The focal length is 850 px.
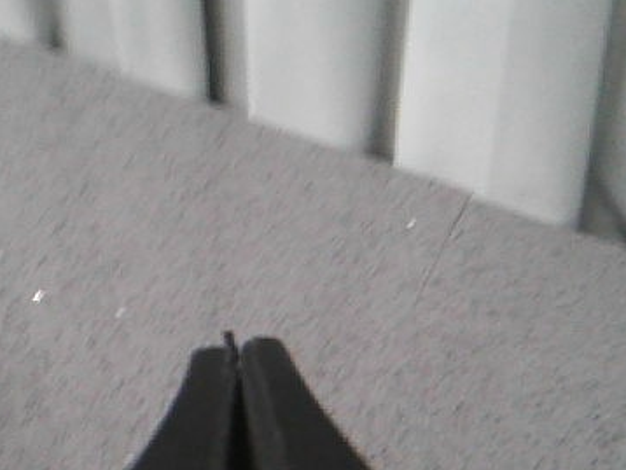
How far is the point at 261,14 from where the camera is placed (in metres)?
0.587

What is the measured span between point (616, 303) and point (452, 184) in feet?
0.435

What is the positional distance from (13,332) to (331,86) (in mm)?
276

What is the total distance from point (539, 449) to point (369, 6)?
0.294 m

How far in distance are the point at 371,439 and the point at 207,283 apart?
141 mm

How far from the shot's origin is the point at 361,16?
57.3cm

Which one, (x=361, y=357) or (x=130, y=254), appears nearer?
(x=361, y=357)

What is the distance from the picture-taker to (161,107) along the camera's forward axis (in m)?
0.656

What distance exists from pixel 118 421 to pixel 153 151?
226mm

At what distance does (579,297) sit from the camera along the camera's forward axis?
54.1 cm

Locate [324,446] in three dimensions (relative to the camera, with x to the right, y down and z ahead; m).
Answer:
(0.001, 0.021, 0.086)

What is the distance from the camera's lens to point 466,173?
59.9 cm

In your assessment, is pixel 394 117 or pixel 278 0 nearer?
pixel 278 0

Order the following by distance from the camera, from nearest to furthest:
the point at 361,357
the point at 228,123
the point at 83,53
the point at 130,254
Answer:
the point at 361,357, the point at 130,254, the point at 228,123, the point at 83,53

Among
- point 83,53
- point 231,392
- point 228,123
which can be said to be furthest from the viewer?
point 83,53

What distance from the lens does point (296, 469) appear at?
8.2cm

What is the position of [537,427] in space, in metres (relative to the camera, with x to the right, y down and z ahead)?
(0.118, 0.101, 0.477)

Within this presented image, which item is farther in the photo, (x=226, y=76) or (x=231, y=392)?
(x=226, y=76)

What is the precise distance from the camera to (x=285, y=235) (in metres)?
0.567

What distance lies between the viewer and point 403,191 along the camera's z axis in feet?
1.970

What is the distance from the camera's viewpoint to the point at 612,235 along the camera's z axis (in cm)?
61.8

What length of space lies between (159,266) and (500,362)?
0.699 feet

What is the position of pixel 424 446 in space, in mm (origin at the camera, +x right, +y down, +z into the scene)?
(57, 110, 465)
